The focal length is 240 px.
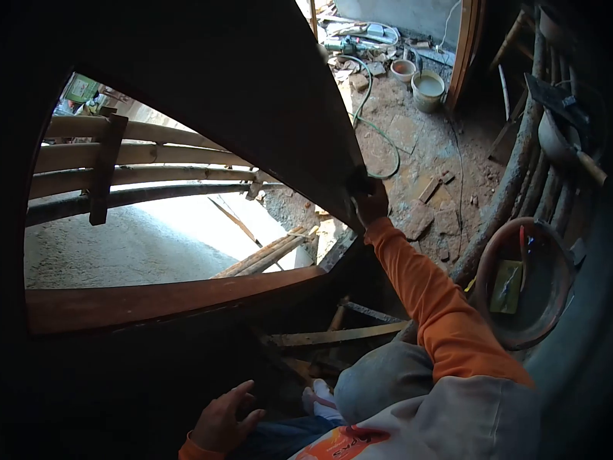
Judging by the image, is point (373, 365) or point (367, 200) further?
point (367, 200)

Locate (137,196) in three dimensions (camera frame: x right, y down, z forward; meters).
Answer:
(-0.480, -0.101, 0.542)

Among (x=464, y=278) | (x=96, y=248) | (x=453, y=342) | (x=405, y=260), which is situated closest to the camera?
(x=453, y=342)

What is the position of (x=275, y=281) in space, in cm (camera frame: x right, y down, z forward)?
(-11.8, 19.7, 89.1)

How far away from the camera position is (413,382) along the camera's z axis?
0.20 metres

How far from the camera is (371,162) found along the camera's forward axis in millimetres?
2113

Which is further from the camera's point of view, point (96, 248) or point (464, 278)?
point (96, 248)

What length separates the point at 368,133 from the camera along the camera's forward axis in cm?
211.5

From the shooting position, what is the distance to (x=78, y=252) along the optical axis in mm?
640

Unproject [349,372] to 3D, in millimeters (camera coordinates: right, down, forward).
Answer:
(55, 171, 245)

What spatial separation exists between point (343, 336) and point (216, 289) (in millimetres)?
518

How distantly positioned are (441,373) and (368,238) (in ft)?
1.02

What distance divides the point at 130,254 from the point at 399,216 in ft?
6.58

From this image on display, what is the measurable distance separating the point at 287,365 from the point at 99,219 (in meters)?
0.68

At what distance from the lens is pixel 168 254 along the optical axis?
1.19 m

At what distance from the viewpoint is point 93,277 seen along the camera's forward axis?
628 mm

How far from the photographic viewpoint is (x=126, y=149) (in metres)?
0.40

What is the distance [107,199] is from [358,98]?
2.49 m

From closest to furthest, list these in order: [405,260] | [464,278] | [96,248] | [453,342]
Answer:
[453,342]
[405,260]
[464,278]
[96,248]

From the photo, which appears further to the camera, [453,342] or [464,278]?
[464,278]

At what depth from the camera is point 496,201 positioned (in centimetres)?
45.1

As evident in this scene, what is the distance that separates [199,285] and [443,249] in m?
1.95

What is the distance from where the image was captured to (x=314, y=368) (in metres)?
0.70
